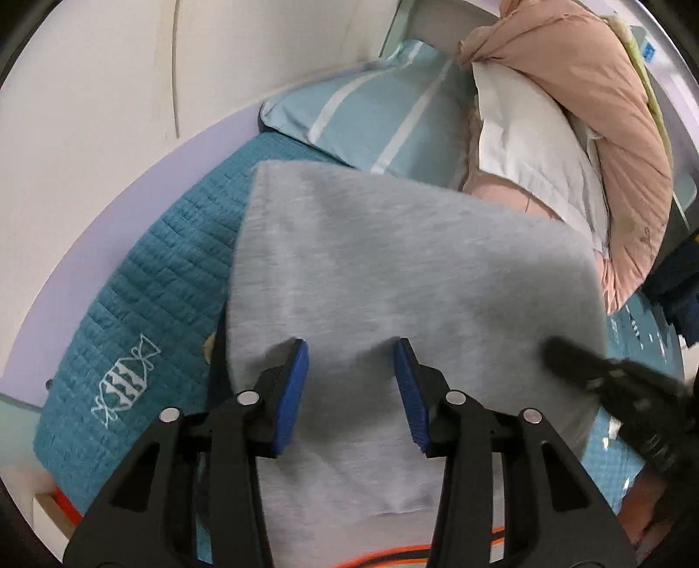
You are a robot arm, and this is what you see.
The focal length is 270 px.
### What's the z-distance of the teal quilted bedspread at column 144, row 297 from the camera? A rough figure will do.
Approximately 20 cm.

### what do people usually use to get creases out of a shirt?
an iron

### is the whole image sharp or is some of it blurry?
partly blurry, especially on the right

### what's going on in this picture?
a black gripper with blue pads is in front of a piece of grey fabric over a teal quilted bed, with a pile of pillows and bedding behind it.

